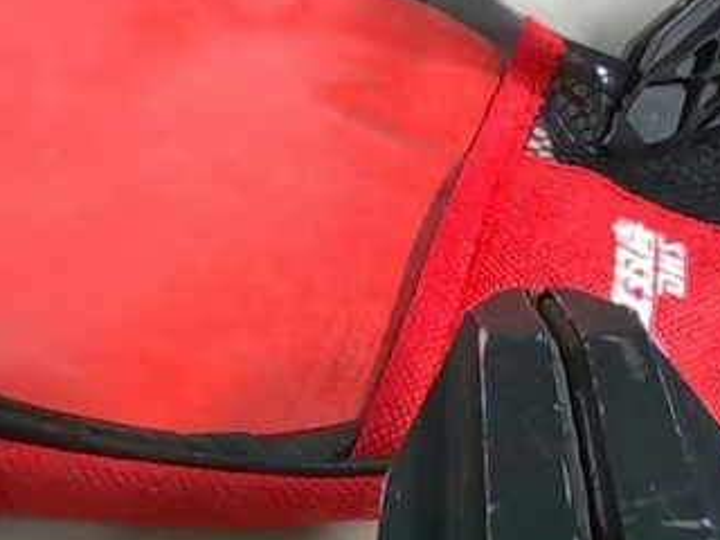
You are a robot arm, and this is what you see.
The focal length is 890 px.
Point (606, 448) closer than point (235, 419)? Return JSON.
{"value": true}
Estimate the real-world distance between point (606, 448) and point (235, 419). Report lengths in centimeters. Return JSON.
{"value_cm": 9.2}
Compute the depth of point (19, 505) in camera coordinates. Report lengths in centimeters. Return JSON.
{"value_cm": 13.2}
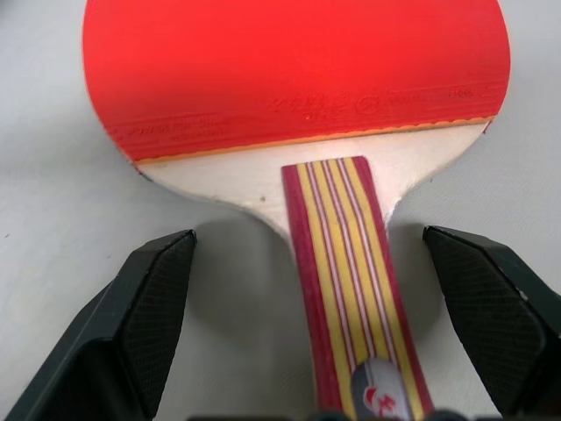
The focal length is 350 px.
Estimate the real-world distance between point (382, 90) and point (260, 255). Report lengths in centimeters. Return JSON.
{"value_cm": 6.5}
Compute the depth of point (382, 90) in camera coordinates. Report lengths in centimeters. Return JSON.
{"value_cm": 11.0}
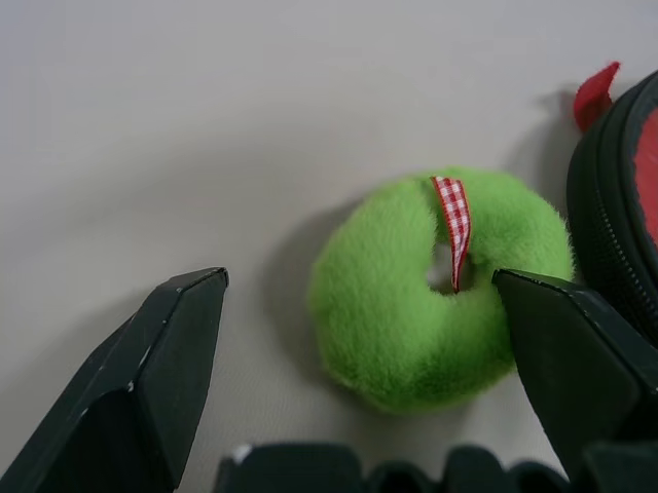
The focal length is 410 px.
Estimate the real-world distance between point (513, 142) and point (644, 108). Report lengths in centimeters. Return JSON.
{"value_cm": 4.1}
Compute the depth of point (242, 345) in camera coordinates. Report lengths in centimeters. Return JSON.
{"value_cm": 10.1}
